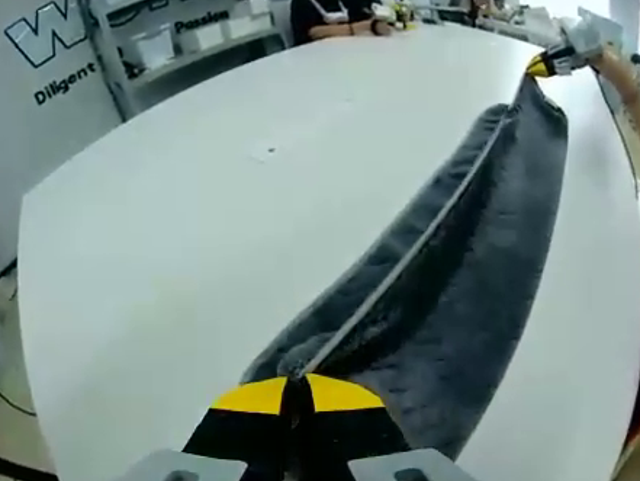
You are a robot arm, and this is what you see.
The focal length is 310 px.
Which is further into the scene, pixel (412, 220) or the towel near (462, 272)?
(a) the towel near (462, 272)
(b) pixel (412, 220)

b

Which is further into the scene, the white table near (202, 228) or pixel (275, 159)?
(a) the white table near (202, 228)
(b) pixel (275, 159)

b

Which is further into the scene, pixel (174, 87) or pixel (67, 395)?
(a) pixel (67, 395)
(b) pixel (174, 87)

b

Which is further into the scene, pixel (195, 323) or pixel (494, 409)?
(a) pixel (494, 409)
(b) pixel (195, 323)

b

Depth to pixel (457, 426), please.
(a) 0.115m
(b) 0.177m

b

